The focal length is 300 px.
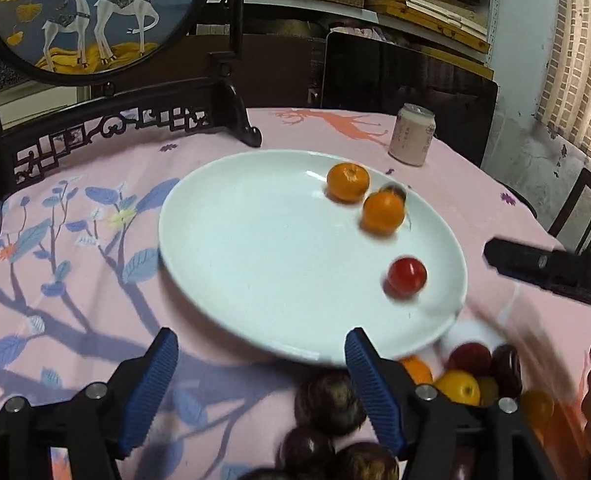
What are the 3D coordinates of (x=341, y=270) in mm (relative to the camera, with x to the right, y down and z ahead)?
(37, 24, 240)

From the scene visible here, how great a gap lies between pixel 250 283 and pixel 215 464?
12.6 cm

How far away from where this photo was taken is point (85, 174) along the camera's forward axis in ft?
1.011

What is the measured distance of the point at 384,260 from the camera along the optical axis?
257 millimetres

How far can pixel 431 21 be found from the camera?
0.964 m

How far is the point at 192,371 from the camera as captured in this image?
0.526 feet

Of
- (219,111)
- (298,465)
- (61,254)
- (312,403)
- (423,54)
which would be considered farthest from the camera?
(423,54)

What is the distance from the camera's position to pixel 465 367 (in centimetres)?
16.9

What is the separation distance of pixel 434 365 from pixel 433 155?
44.0 centimetres

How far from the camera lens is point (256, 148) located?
1.392ft

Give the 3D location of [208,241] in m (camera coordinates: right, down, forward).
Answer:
(-0.070, 0.001, 0.236)

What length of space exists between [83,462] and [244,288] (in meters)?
0.169

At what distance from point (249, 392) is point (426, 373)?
0.105 metres

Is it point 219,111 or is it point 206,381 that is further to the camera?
point 219,111

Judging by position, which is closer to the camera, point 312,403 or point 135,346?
point 312,403

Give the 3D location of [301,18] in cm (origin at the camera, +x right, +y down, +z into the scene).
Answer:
(5.5, -91.4, 100.6)

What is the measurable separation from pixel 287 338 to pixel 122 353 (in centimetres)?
10.4

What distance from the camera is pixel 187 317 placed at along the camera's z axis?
187 mm

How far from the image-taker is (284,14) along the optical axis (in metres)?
0.975

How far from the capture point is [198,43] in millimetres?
882

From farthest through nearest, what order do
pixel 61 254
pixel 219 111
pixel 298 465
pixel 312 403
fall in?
pixel 219 111
pixel 61 254
pixel 312 403
pixel 298 465

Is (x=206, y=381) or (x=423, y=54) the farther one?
(x=423, y=54)

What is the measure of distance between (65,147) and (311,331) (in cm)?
37.1
